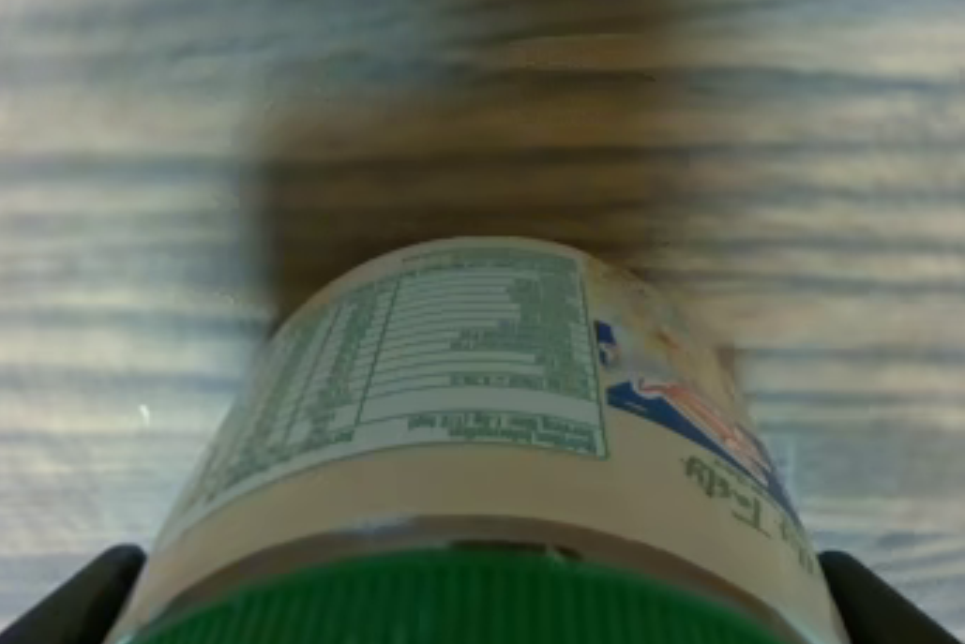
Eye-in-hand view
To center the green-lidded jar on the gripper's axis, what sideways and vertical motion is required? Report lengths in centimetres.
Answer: left 0.1 cm / up 2.7 cm
